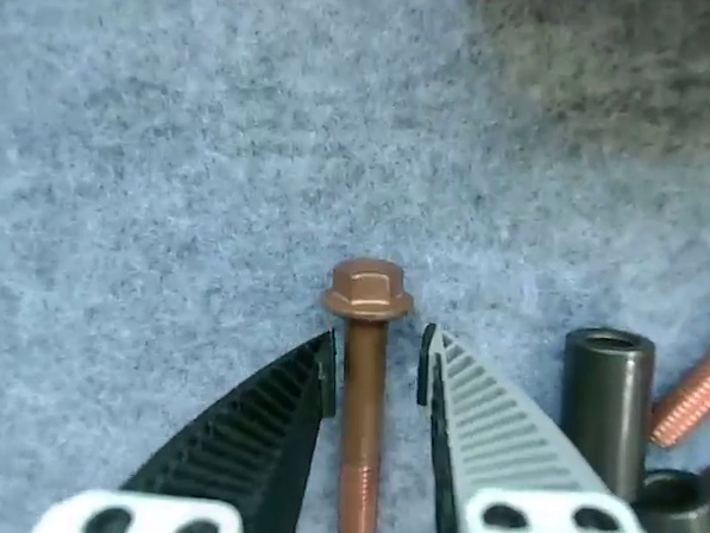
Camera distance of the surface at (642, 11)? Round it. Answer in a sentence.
From the lens, the surface at (642, 11) is about 11cm away.

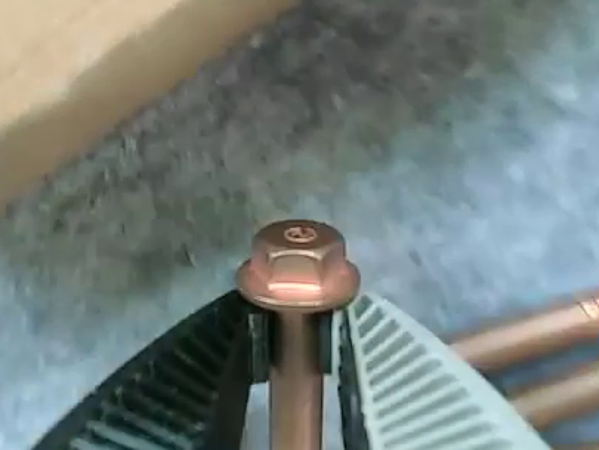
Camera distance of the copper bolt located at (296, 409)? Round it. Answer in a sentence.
From the lens, the copper bolt located at (296, 409) is about 12cm away.

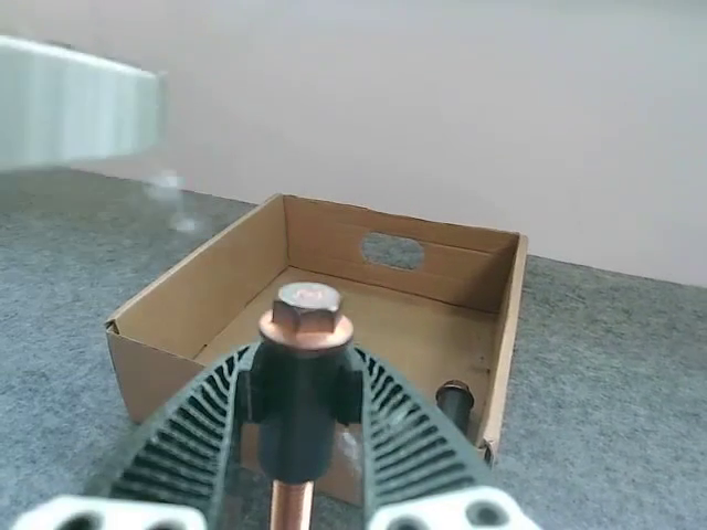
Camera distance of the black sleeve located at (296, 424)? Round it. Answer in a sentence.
From the lens, the black sleeve located at (296, 424) is about 11cm away.

